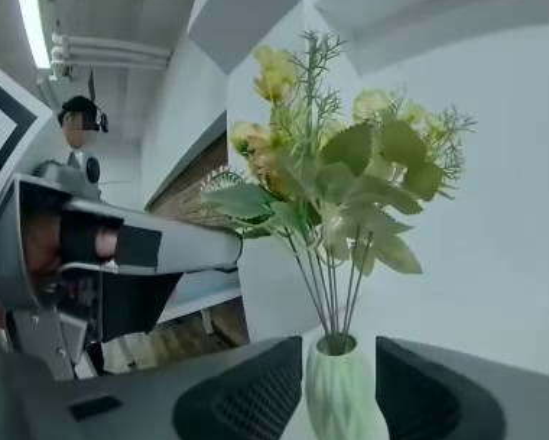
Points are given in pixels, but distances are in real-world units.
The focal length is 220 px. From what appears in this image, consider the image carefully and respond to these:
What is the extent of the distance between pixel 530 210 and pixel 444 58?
347 millimetres

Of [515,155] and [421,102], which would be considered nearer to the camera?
[515,155]

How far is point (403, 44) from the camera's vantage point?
36.4 centimetres

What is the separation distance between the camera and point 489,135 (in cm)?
25.5

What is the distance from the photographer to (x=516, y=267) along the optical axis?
0.734ft

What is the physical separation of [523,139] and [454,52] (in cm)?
22.6

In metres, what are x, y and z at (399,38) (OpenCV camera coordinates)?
(0.252, -0.430, 0.369)

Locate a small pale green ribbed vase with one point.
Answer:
(341, 398)

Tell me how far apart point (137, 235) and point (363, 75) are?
0.579 metres

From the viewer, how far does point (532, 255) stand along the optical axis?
20.1 cm

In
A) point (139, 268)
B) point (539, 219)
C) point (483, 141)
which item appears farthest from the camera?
point (483, 141)

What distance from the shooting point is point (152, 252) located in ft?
0.352

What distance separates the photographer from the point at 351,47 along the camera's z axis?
1.514 ft

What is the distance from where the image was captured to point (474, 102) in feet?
0.878

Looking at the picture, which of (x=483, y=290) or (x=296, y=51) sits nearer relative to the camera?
(x=483, y=290)

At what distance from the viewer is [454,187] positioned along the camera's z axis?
1.039 ft

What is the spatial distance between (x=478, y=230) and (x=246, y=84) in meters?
0.662

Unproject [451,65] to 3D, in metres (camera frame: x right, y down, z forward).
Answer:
(0.322, -0.322, 0.290)
